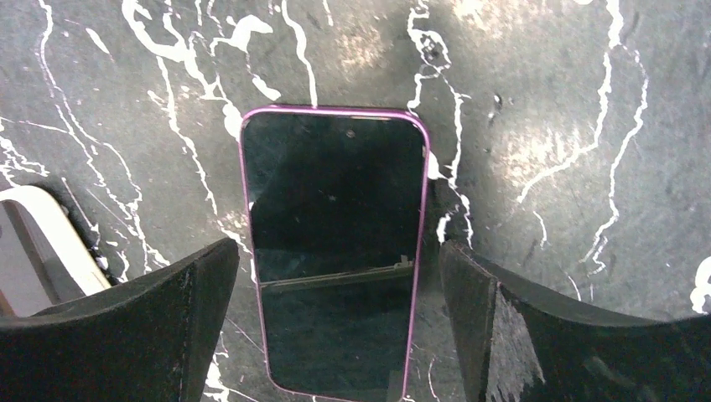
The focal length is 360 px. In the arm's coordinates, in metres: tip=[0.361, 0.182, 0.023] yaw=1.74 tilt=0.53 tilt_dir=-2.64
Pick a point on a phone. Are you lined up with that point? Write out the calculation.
Phone: at (334, 161)
Going straight down, the gripper lands at: (338, 244)
Error right in the picture ≈ -0.001 m
Error up in the picture ≈ 0.036 m
Picture right, in the arm's axes = (cos(yaw), sin(yaw)) = (cos(1.74), sin(1.74)) = (-0.168, 0.986)
Picture up, in the arm's axes = (-sin(yaw), cos(yaw)) = (-0.986, -0.168)
Move = error right · picture right + error up · picture up = -0.001 · (-0.168, 0.986) + 0.036 · (-0.986, -0.168) = (-0.035, -0.007) m
Target = tip + move = (0.361, 0.182) + (-0.035, -0.007) = (0.326, 0.175) m
Length of the move = √((-0.035)² + (-0.007)²) = 0.036 m
Lined up (within 0.02 m)? 0.036 ≥ 0.02, so no
